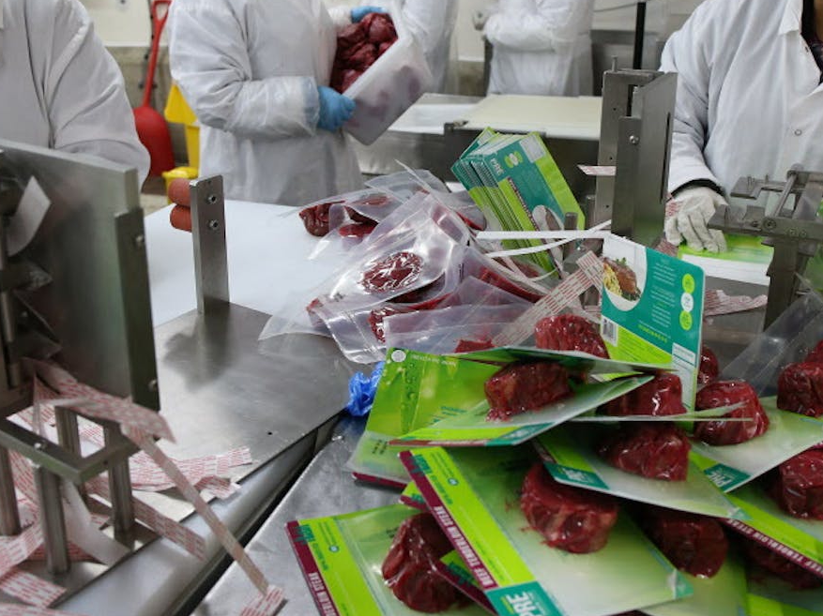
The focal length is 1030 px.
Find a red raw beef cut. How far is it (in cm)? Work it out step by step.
Location: (567, 513)
Edges: (521, 486), (608, 536)
Apparent size = √((608 - 521)² + (536 - 486)²) = 100 px
Actual size ≈ 8.4 cm
Depth = focal length × actual size / apparent size = 1030 × 8.4 / 100 = 86.5 cm
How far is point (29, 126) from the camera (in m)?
1.654
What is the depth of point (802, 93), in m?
1.840
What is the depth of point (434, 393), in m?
1.068
